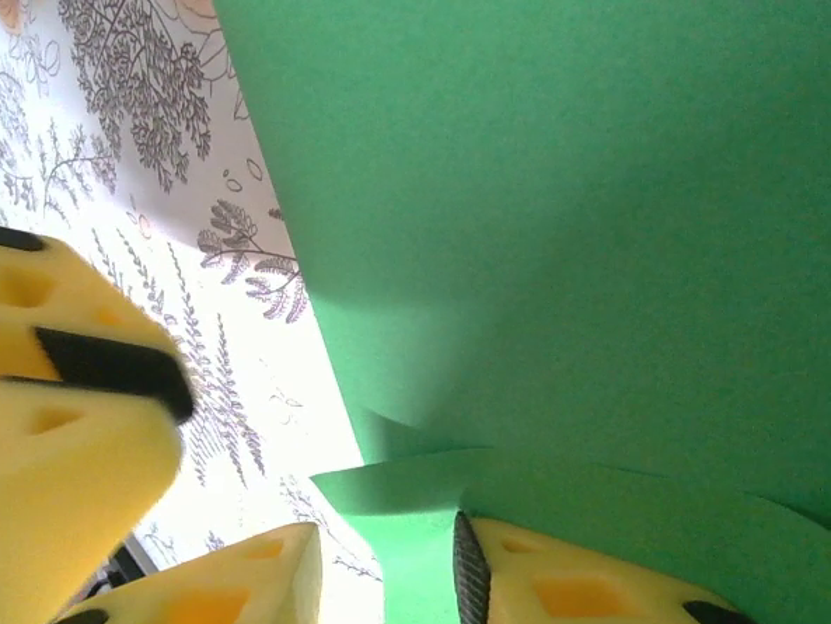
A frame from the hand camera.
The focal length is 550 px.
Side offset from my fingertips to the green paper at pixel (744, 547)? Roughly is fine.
right 4 cm

